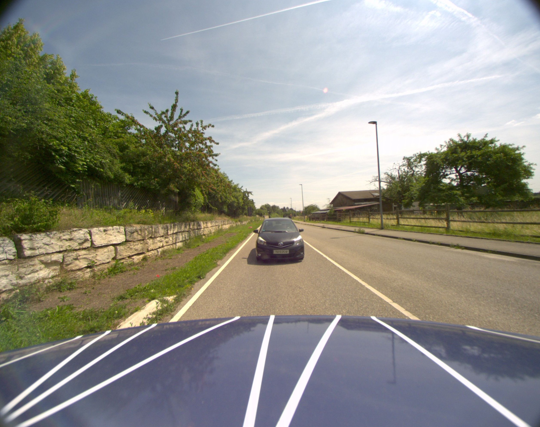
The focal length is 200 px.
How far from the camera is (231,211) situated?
1268 inches

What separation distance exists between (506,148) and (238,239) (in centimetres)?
2249

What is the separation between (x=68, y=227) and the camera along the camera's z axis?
5.20 metres

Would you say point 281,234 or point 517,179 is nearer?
point 281,234

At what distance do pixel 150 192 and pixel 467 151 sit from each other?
1097 inches

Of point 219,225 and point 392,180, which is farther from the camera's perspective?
point 392,180

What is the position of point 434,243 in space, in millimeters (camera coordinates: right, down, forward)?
(7532, 1386, 8833)

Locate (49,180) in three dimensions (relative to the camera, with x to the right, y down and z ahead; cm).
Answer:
(-678, -99, 617)

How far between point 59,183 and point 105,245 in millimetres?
2332

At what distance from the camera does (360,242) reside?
10.9 m

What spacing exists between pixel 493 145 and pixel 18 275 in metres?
27.6

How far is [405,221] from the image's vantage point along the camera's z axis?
1481 cm

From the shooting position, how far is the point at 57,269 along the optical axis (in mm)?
4400

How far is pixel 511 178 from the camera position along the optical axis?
16167mm

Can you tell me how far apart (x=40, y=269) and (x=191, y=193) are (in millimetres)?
11447

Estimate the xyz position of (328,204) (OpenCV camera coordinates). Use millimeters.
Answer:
(21131, -3216, 70690)

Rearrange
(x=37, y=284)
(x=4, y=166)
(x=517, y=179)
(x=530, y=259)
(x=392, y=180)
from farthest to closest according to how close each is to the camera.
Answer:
1. (x=392, y=180)
2. (x=517, y=179)
3. (x=530, y=259)
4. (x=4, y=166)
5. (x=37, y=284)

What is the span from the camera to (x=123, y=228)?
6.80 meters

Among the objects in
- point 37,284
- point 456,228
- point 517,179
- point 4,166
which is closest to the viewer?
point 37,284

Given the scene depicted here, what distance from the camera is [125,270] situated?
633cm

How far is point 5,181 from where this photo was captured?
5.24 m

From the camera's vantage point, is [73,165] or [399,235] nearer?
[73,165]

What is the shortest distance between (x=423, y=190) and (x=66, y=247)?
25739 millimetres
